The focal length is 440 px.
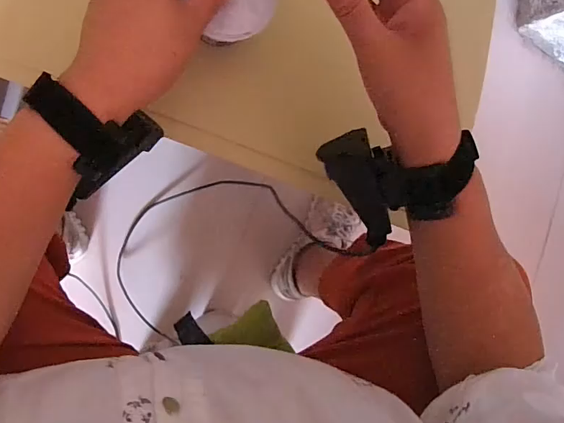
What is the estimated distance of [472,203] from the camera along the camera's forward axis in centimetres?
27.2

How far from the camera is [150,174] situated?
0.748 m

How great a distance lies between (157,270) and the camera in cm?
76.0

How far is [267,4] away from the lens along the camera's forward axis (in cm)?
29.6

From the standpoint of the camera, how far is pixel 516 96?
95.8 cm

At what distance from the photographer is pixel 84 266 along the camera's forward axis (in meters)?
0.719

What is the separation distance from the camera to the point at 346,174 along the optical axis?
309 mm

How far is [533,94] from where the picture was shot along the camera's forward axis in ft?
3.230

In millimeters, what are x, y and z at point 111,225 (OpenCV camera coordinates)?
(-299, 28, 741)

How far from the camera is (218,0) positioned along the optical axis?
0.263 meters

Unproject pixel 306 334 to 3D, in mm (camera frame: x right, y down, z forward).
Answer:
(52, 235, 829)
